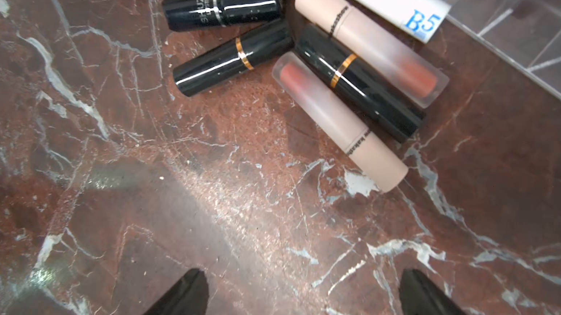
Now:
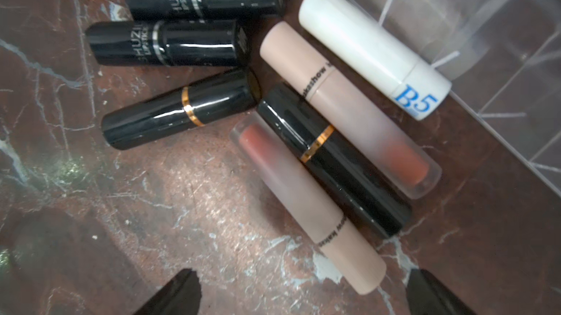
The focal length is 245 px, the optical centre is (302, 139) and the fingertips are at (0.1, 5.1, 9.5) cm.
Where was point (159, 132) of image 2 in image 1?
[217, 77]
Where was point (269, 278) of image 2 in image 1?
[308, 198]
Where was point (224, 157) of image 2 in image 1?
[267, 98]
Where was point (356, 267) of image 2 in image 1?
[379, 167]
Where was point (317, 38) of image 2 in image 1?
out of view
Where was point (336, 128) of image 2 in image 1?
[359, 55]
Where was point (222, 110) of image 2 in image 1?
[267, 52]
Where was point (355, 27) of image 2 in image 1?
out of view
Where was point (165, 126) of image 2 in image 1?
[223, 72]
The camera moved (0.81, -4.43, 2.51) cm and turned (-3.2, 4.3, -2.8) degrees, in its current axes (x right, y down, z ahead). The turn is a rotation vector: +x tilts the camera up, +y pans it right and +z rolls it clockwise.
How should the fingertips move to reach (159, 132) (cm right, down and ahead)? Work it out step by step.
Match in image 1: (217, 77)
Lens distortion: small
Corrected for the turn = (217, 77) rotated by (3.2, -4.3, 2.8) degrees = (198, 55)
Shift in y = 55 - 132 = -77 px
Pixels from centre = 55 - 139 = -84 px
Depth = (focal length * move down - pixels from centre * move ahead) / shift = (245 * (-4.43) - (-84) * 2.51) / (-77) = (-1085.35 - (-210.84)) / (-77) = -874.51 / (-77) = 11.4 cm
Right of the camera = (x - centre x) * depth / focal length = (159 - 302) * 11.4 / 245 = -6.7 cm
Down from the camera = (y - centre y) * depth / focal length = (132 - 139) * 11.4 / 245 = -0.3 cm
From the fingertips = (right, down, depth) - fingertips = (-6.7, -0.3, 11.4) - (0.1, 5.1, 9.5) = (-6.8, -5.4, 1.9) cm
Between the fingers? no
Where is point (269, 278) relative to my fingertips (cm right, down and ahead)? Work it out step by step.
Match in image 1: (308, 198)
Lens distortion: small
Corrected for the turn = (308, 198) rotated by (3.2, -4.3, 2.8) degrees = (287, 184)
Shift in y = 184 - 278 = -94 px
Pixels from centre = 184 - 139 = 45 px
Depth = (focal length * move down - pixels from centre * move ahead) / shift = (245 * (-4.43) - 45 * 2.51) / (-94) = (-1085.35 - 112.95) / (-94) = -1198.3 / (-94) = 12.7 cm
Right of the camera ~ -1.7 cm
Down from the camera ~ 6.7 cm
From the fingertips = (right, down, depth) - fingertips = (-1.7, 6.7, 12.7) - (0.1, 5.1, 9.5) = (-1.8, 1.6, 3.2) cm
Between the fingers? no
